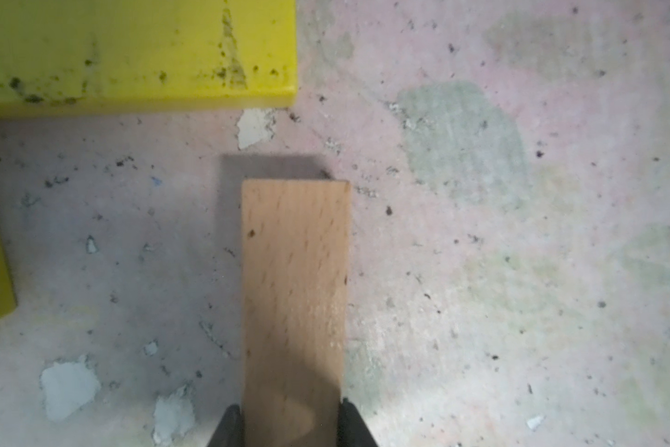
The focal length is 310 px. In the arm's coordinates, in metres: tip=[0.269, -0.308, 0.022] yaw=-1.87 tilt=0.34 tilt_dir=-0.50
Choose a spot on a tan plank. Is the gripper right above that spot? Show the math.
Tan plank: at (296, 281)
Where the gripper would land: (290, 406)
Error right in the picture ~ 0.000 m
Error up in the picture ~ 0.040 m
Picture right, in the arm's axes = (cos(yaw), sin(yaw)) = (cos(-1.87), sin(-1.87)) = (-0.295, -0.956)
Picture up, in the arm's axes = (-sin(yaw), cos(yaw)) = (0.956, -0.295)
Move = error right * picture right + error up * picture up = 0.000 * (-0.295, -0.956) + 0.040 * (0.956, -0.295) = (0.038, -0.012) m
Goal = tip + move = (0.269, -0.308) + (0.038, -0.012) = (0.307, -0.320) m
Length of the move = sqrt(0.038**2 + (-0.012)**2) = 0.040 m
Lined up (within 0.02 m)? 0.040 >= 0.02, so no
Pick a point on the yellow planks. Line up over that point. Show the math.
Yellow planks: at (106, 31)
Where the gripper would land: (290, 406)
Error right in the picture ~ -0.045 m
Error up in the picture ~ 0.097 m
Picture right, in the arm's axes = (cos(yaw), sin(yaw)) = (cos(-1.87), sin(-1.87)) = (-0.295, -0.956)
Picture up, in the arm's axes = (-sin(yaw), cos(yaw)) = (0.956, -0.295)
Move = error right * picture right + error up * picture up = -0.045 * (-0.295, -0.956) + 0.097 * (0.956, -0.295) = (0.106, 0.014) m
Goal = tip + move = (0.269, -0.308) + (0.106, 0.014) = (0.375, -0.294) m
Length of the move = sqrt(0.106**2 + 0.014**2) = 0.107 m
Lined up already (within 0.02 m)? 0.107 >= 0.02, so no
